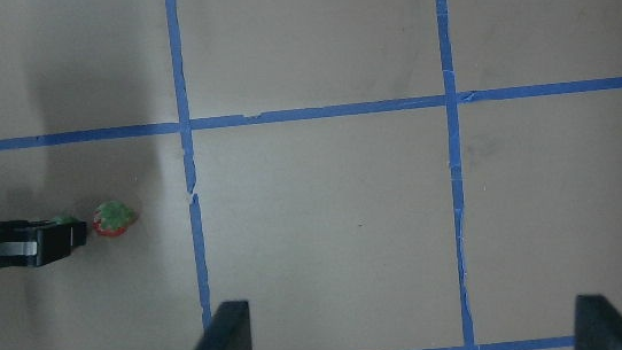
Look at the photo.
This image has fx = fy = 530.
Question: Please work out how wide the small red strawberry is.
1) 2 cm 2) 6 cm 3) 3 cm
Answer: 3

Question: I want to know how far the small red strawberry is from the camera.
1) 47 cm 2) 32 cm 3) 69 cm
Answer: 1

